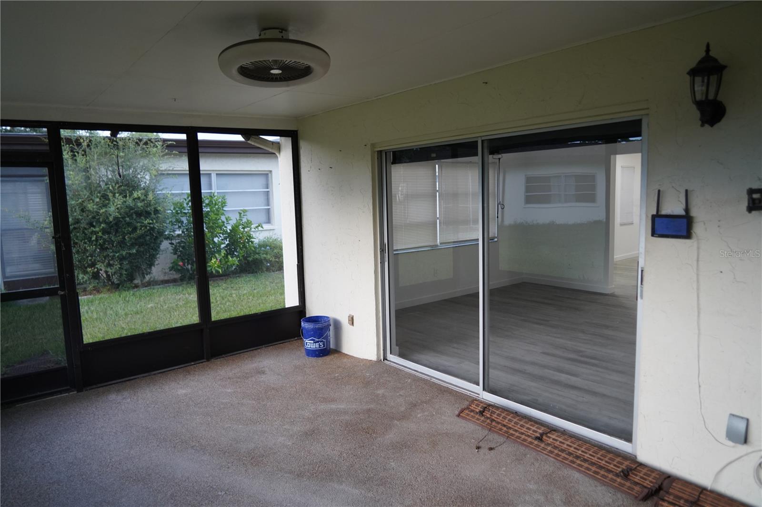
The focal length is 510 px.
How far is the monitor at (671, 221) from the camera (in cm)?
273.0
